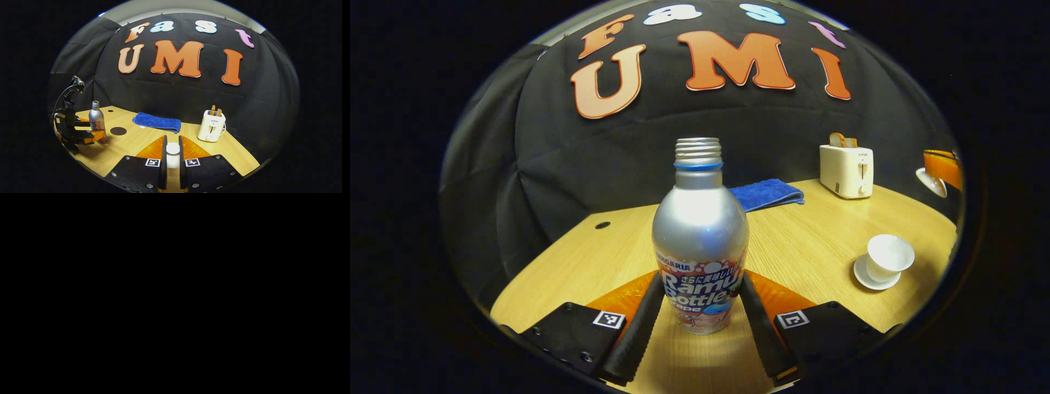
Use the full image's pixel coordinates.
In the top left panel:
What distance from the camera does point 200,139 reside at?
1.322ft

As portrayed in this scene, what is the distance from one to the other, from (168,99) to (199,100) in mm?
226

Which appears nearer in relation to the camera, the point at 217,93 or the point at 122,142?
the point at 122,142

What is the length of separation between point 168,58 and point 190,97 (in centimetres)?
36.3

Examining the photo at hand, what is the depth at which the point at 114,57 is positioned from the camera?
2.283 ft

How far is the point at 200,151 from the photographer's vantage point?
88 mm

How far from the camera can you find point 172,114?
2.122 ft

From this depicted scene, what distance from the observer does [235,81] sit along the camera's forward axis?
1.476ft

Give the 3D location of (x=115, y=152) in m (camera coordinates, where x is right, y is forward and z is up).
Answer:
(-0.227, 0.222, -0.247)

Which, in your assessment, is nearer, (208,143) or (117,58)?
(208,143)

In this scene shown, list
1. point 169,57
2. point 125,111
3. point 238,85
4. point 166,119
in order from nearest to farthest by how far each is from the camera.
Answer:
point 238,85, point 169,57, point 166,119, point 125,111

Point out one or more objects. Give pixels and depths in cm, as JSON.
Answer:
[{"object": "dark round coaster", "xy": [118, 130], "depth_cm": 39.4}, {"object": "blue cloth", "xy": [156, 123], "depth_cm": 55.0}, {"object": "toaster", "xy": [210, 126], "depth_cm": 35.8}]

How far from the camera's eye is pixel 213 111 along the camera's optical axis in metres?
0.442

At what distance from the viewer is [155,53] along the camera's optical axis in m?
0.574

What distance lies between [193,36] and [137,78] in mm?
598

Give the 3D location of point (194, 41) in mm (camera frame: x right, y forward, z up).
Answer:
(164, 479, 477)

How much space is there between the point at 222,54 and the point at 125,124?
86.0 centimetres

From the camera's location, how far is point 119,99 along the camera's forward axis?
765 mm
